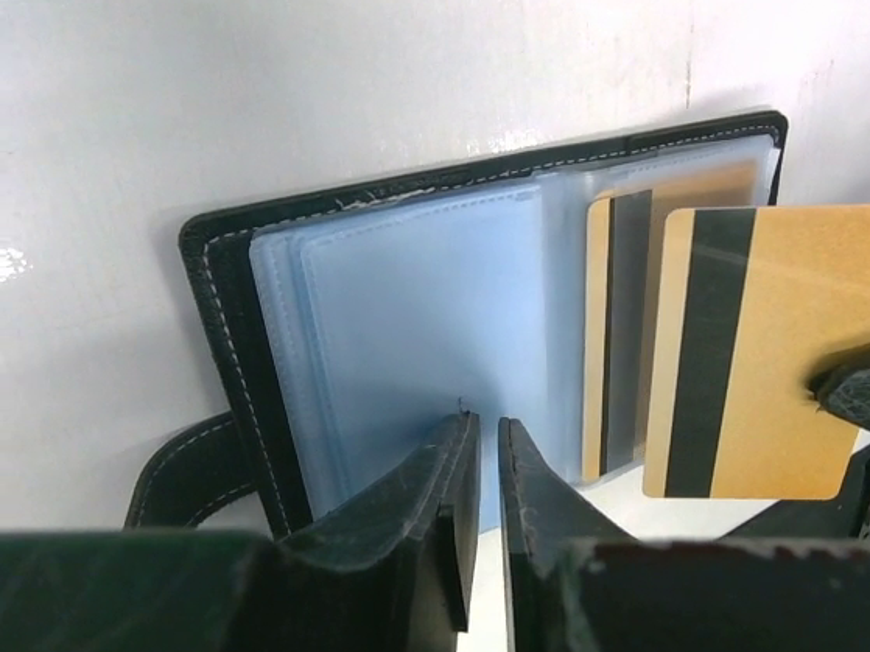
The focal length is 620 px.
Prompt: Check whether the gold credit card @ (x=769, y=290) lies right of the TCP.
Response: yes

Prompt: How far does the arm still need to advance before the fingertips are even with the gold credit card @ (x=769, y=290) (cm)?
Response: 1.4

